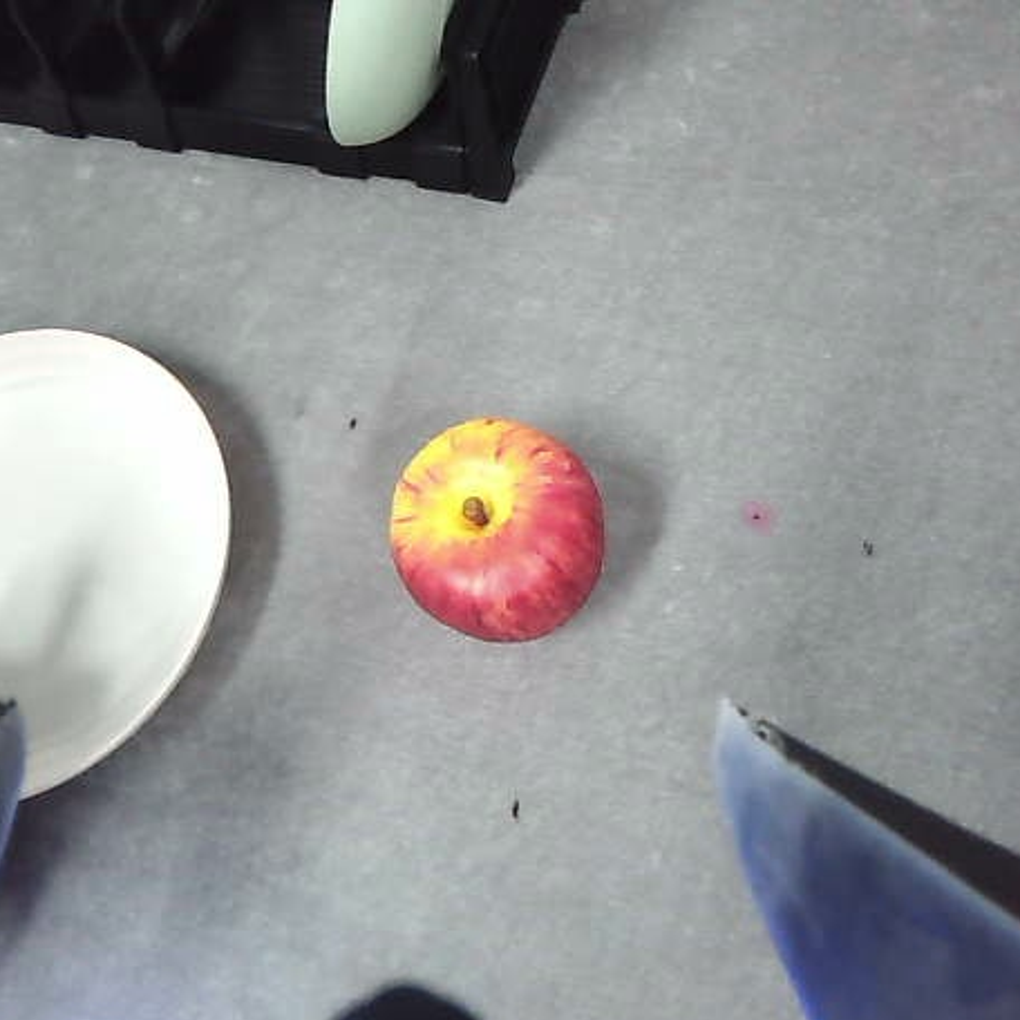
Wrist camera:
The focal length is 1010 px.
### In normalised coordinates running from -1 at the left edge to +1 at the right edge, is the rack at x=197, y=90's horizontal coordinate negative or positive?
Negative.

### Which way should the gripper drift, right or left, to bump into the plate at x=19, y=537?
Left.

